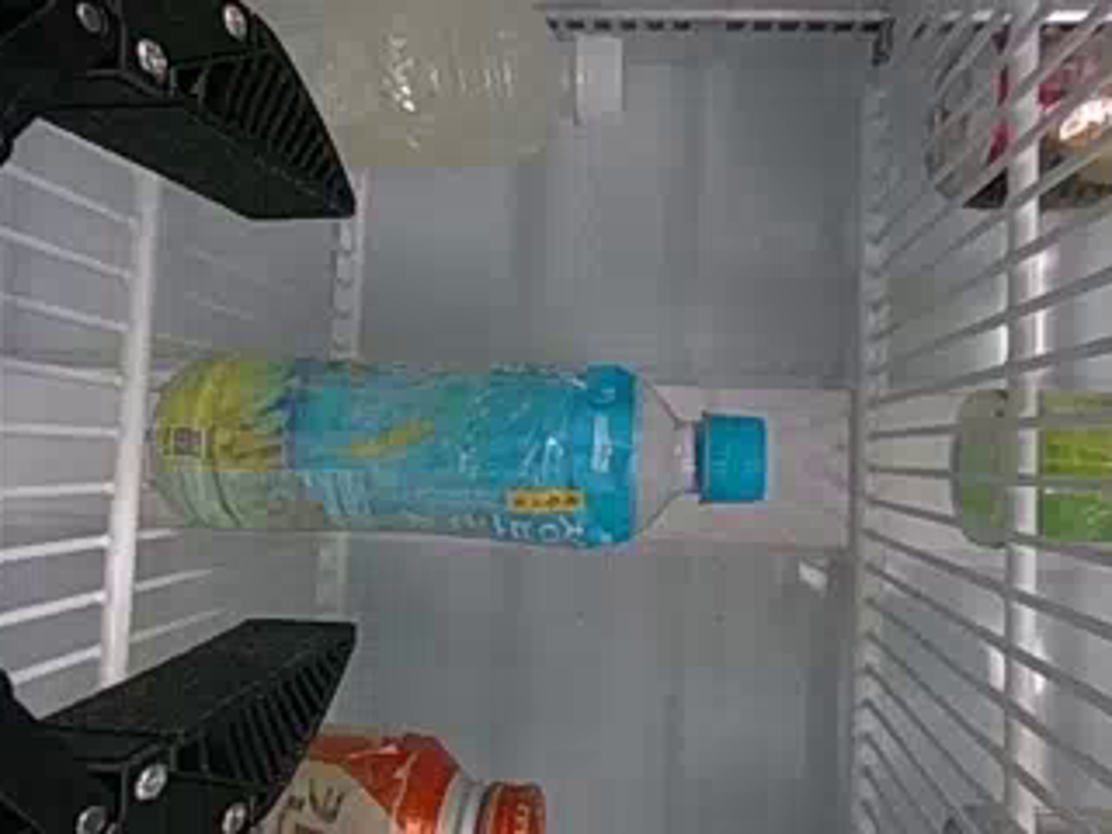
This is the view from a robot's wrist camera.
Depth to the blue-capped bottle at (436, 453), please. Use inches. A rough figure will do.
about 9 inches
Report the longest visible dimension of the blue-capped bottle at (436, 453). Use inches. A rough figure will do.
about 8 inches
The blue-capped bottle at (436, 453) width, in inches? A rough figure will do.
about 2 inches
